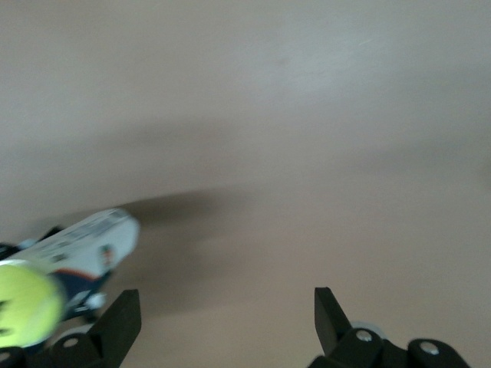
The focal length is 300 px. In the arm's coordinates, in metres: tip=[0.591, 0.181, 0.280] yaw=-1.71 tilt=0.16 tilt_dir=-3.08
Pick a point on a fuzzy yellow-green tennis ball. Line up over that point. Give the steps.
Fuzzy yellow-green tennis ball: at (31, 299)
Spot straight below the gripper: (231, 175)
Offset right in the picture ≈ -0.164 m
Offset up in the picture ≈ -0.052 m
Picture right, in the arm's axes = (cos(yaw), sin(yaw)) = (cos(-1.71), sin(-1.71)) = (-0.139, -0.990)
Picture up, in the arm's axes = (-sin(yaw), cos(yaw)) = (0.990, -0.139)
Move = offset right × picture right + offset up × picture up = -0.164 × (-0.139, -0.990) + (-0.052) × (0.990, -0.139) = (-0.029, 0.170) m
New position = tip + move = (0.591, 0.181) + (-0.029, 0.170) = (0.562, 0.351) m
Length of the move = √((-0.029)² + 0.170²) = 0.172 m
Lined up to begin with (within 0.02 m)? 0.172 ≥ 0.02, so no
